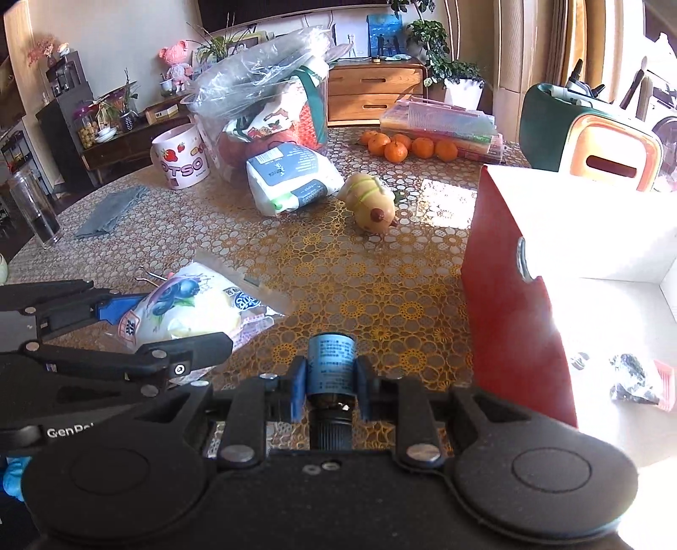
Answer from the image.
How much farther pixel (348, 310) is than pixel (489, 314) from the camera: 2.9 inches.
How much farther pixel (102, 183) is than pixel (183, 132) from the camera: 60.5 inches.
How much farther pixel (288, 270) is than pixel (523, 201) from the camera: 3.7 inches.
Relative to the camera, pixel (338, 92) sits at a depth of 55.2 inches.
